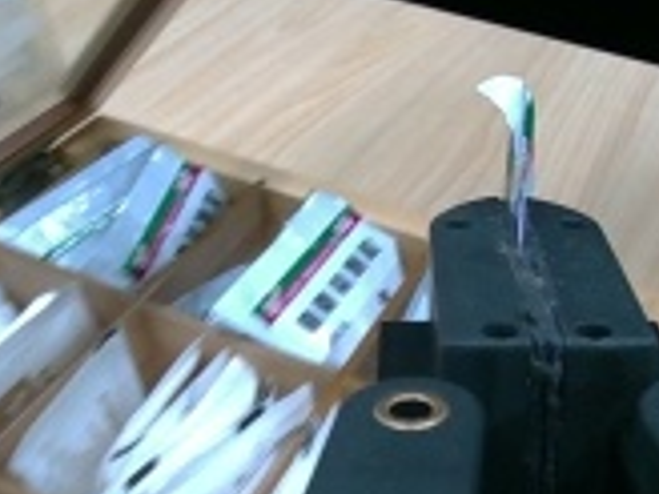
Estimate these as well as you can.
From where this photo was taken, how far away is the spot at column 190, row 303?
About 0.293m from the camera.
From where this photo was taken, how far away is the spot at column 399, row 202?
About 0.435m from the camera.
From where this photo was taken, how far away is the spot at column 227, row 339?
About 0.261m from the camera.
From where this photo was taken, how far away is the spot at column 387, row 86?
About 0.521m from the camera.
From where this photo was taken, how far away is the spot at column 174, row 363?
About 0.260m from the camera.
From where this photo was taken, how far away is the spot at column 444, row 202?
About 0.435m from the camera.
